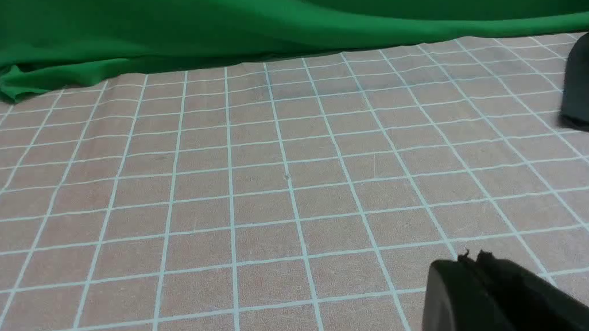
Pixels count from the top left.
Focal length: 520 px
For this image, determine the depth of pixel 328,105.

536 millimetres

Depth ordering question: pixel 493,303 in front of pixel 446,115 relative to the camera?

Yes

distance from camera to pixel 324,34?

637 millimetres

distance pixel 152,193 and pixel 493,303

355 millimetres

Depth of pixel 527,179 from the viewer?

413 millimetres

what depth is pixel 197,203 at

403 millimetres

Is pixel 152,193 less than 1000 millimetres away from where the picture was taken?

Yes

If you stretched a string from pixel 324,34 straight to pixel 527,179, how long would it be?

317 millimetres

